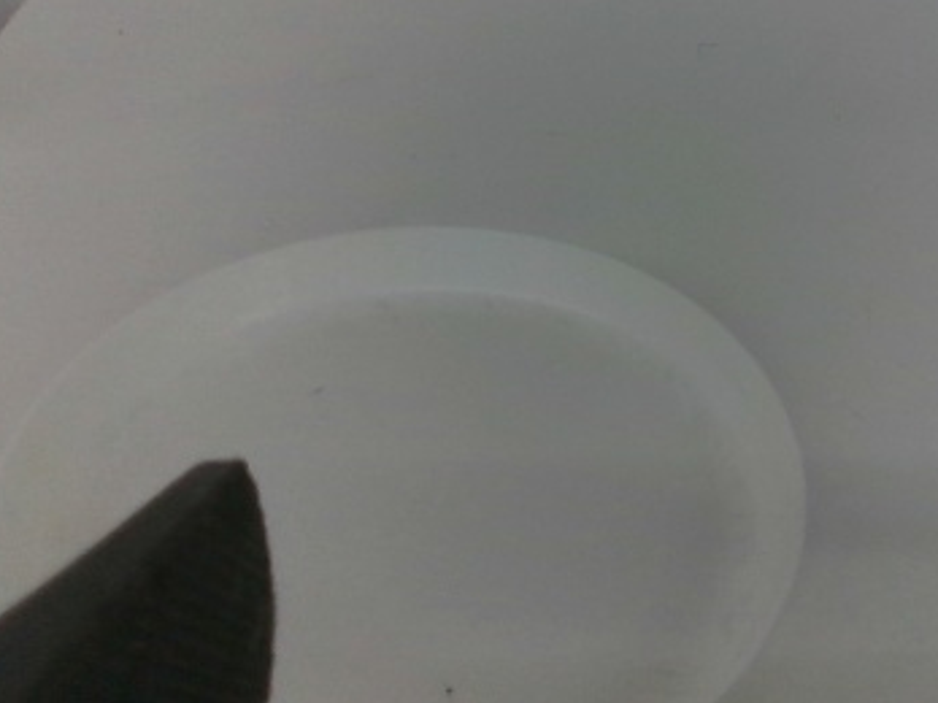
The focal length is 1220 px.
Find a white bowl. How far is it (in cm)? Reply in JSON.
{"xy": [398, 447], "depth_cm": 32.7}
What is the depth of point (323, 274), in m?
0.371
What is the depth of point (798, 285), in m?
0.398
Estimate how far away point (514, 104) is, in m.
0.491
